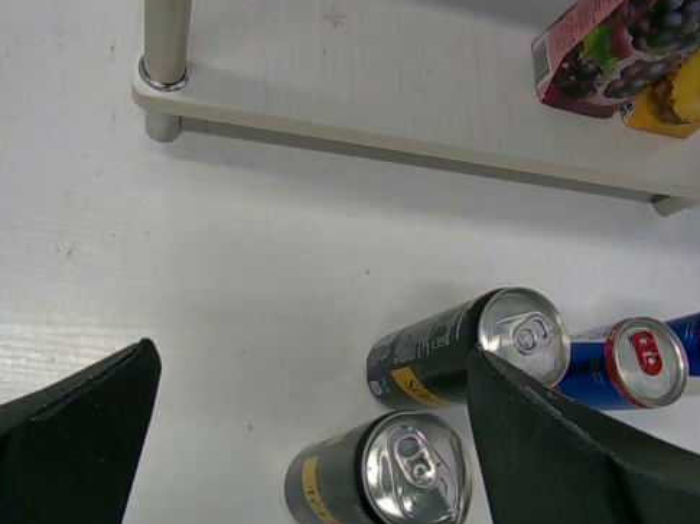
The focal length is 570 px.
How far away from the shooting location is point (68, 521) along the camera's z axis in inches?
3.82

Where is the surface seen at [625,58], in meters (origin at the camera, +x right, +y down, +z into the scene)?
(0.184, -0.136, 0.388)

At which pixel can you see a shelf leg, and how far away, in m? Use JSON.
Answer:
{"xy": [166, 15], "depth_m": 0.297}

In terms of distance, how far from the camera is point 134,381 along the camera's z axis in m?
0.131

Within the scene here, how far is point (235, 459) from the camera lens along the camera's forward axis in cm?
35.5

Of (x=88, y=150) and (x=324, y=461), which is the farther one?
(x=88, y=150)

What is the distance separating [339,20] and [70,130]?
204 millimetres

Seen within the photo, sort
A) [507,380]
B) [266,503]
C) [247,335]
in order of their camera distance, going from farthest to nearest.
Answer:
[247,335] > [266,503] > [507,380]

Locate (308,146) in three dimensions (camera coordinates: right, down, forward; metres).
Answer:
(-0.033, -0.089, 0.443)

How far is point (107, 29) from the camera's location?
420mm

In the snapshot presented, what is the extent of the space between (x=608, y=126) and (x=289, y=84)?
0.262 meters

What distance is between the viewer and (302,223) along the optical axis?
16.59 inches

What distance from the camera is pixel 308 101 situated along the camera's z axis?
0.379 meters

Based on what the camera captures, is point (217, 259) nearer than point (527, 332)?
No

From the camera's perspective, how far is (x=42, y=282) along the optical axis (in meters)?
0.351

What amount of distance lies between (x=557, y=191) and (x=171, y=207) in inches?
13.09

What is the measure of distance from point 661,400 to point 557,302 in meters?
0.166

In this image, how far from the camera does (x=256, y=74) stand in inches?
14.68
